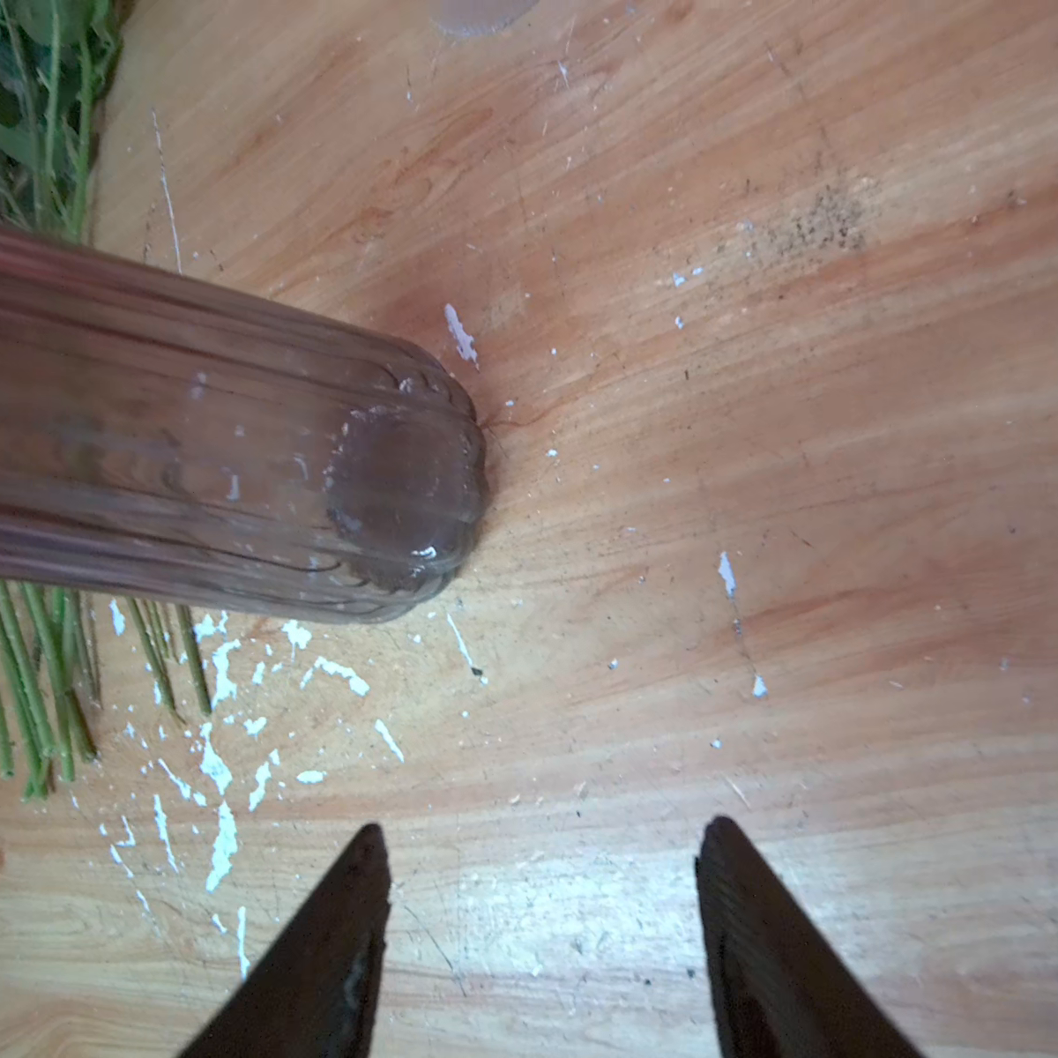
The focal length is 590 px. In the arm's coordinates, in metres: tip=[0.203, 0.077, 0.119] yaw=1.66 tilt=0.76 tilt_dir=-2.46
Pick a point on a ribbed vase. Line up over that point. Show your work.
Ribbed vase: pixel (90, 429)
Going straight down, the gripper lands at: (699, 724)
Offset right in the image: about -0.090 m
Offset up in the image: about 0.069 m
Image right, in the arm's axes = (cos(yaw), sin(yaw)) = (cos(1.66), sin(1.66)) = (-0.089, 0.996)
Image up, in the arm's axes = (-sin(yaw), cos(yaw)) = (-0.996, -0.089)
Move = offset right * image right + offset up * image up = -0.090 * (-0.089, 0.996) + 0.069 * (-0.996, -0.089) = (-0.061, -0.096) m
New position = tip + move = (0.203, 0.077) + (-0.061, -0.096) = (0.142, -0.019) m
Distance to move = sqrt((-0.061)^2 + (-0.096)^2) = 0.114 m
Lined up before the move (within 0.02 m)? 0.114 >= 0.02, so no
